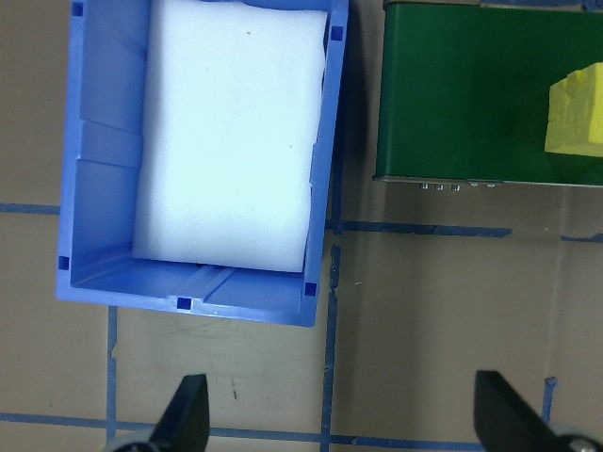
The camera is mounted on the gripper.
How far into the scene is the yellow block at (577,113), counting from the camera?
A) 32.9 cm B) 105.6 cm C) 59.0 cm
A)

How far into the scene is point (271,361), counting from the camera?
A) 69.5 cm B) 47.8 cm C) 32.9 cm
B)

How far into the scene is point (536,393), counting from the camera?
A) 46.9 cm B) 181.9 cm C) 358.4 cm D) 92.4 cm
A)

